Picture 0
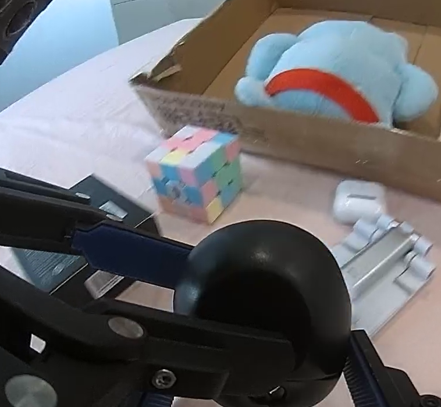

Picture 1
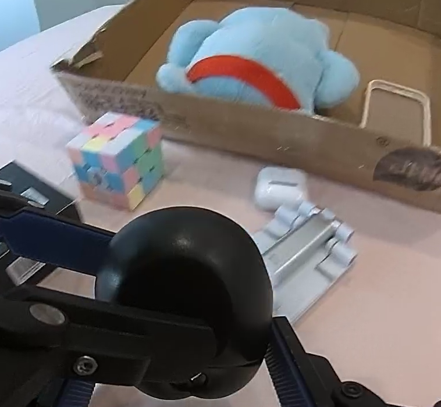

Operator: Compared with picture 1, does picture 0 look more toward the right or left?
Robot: Left.
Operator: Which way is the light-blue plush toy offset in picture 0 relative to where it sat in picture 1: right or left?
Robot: Right.
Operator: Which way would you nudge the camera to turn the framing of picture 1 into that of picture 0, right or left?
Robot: Left.
